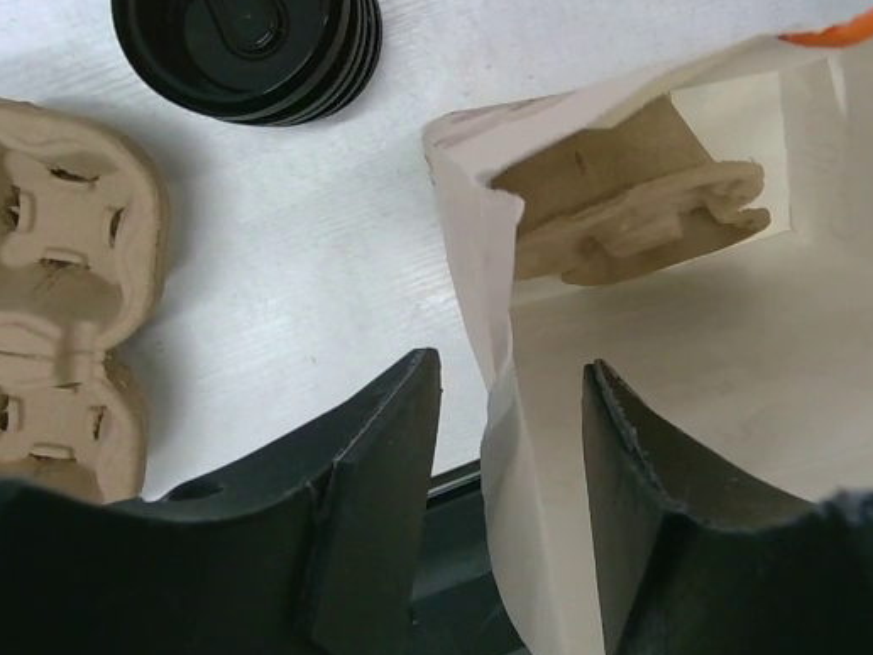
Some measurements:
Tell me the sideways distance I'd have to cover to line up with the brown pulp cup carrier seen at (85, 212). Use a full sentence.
The lateral shift required before the jaws line up with the brown pulp cup carrier seen at (85, 212) is 215 millimetres left.
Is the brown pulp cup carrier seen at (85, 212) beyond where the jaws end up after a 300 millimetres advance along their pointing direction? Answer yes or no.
no
